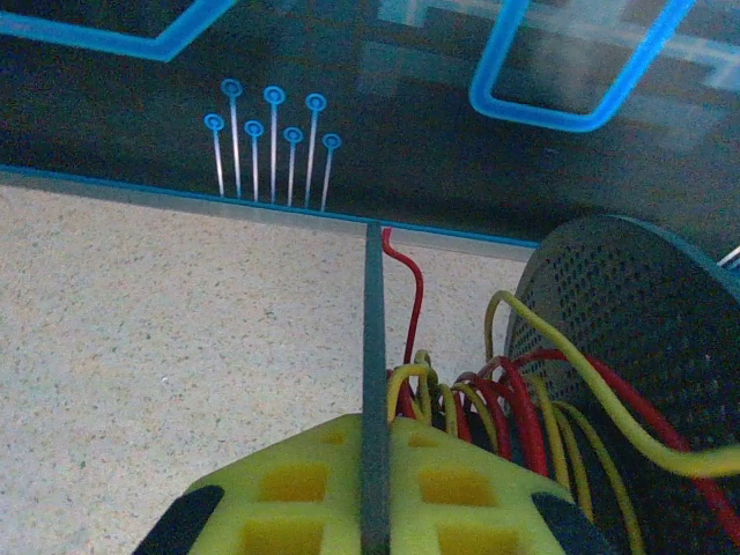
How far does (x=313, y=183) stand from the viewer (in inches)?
18.73

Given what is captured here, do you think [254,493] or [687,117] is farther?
[687,117]

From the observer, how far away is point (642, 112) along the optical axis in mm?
394

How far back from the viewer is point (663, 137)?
1.358ft

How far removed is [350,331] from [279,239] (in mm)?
124

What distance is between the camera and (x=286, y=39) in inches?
13.90

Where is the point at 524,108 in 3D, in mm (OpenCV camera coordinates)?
(136, -149, 395)

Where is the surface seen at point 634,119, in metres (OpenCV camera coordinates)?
(0.238, -0.141, 0.401)

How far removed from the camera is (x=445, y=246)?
49.8cm

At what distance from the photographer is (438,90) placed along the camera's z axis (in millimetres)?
385

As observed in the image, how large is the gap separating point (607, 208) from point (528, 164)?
4.66 inches

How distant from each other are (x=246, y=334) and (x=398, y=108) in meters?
0.24

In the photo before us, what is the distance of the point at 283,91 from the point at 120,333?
250 mm

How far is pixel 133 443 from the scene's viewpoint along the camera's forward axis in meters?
0.34

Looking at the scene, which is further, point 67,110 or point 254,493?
point 67,110

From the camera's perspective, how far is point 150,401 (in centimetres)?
35.3

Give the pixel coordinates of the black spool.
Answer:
(659,302)

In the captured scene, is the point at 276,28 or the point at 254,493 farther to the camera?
the point at 276,28
